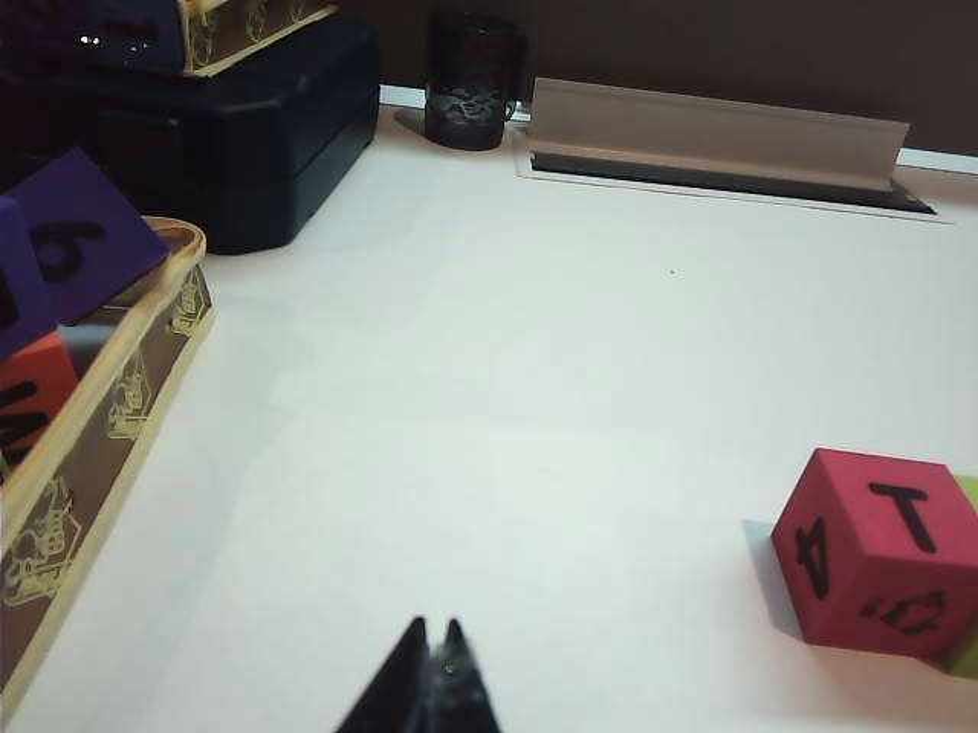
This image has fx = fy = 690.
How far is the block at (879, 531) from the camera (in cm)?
24.4
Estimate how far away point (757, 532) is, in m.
0.289
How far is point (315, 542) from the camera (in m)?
0.260
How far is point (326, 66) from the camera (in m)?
0.465
